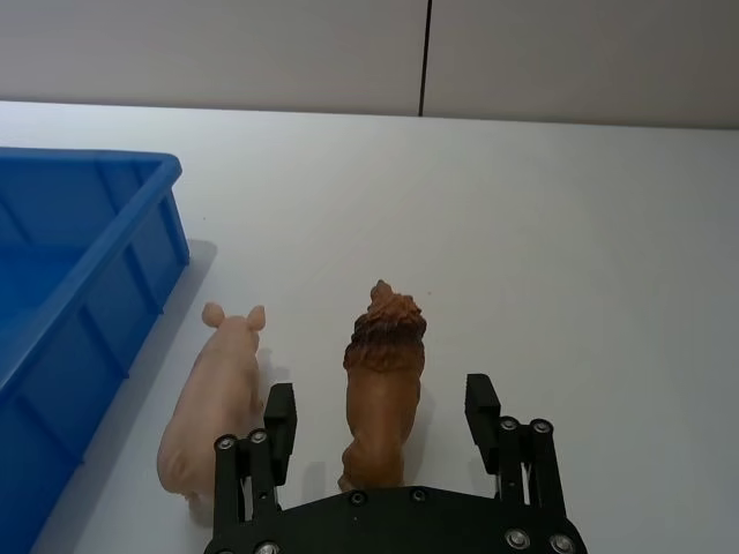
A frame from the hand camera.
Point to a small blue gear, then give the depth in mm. small blue gear not found
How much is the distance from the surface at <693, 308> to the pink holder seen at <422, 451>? can't see any pink holder
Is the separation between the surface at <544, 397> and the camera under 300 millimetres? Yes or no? yes
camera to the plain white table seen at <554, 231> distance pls approximately 350 millimetres
